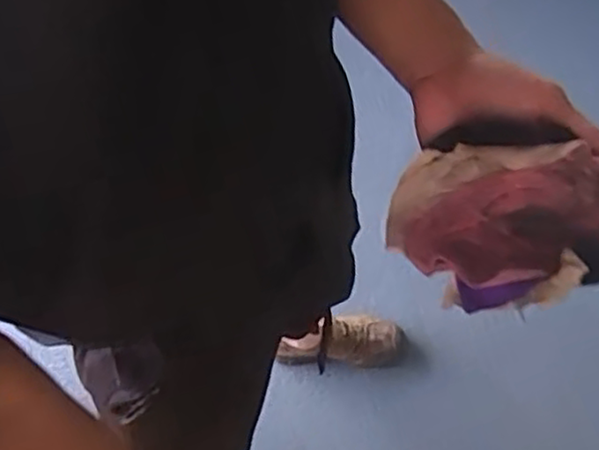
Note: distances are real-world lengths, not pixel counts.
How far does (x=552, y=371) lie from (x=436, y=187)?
109.6 cm

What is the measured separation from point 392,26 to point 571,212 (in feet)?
0.603

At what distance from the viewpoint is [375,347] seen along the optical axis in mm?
1411

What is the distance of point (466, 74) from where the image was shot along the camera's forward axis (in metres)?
0.493

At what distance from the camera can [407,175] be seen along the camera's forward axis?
508mm

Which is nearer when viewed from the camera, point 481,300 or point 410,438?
point 481,300

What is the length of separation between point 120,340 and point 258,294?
11.8cm

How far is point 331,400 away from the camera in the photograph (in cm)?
141.3

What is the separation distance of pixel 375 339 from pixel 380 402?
0.126m

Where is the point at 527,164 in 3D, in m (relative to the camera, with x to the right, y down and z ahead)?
(0.150, -0.040, 0.460)

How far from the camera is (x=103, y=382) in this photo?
0.616 m

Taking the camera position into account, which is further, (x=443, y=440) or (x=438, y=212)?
(x=443, y=440)

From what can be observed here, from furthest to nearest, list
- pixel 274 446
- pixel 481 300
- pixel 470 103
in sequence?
pixel 274 446 > pixel 470 103 > pixel 481 300

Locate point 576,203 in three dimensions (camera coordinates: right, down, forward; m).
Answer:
(0.185, -0.014, 0.465)

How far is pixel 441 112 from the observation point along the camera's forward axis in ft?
1.648

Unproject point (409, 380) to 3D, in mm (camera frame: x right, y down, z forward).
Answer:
(225, 318, 1433)

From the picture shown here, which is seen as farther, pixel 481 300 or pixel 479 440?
pixel 479 440

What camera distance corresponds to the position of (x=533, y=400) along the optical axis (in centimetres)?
142.5

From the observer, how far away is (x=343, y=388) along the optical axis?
1.422m

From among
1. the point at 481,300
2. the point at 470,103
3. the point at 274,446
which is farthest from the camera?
the point at 274,446

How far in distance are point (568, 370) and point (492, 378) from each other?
160mm

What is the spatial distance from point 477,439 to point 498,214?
3.333 ft

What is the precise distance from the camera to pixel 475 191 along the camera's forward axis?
49.4 centimetres
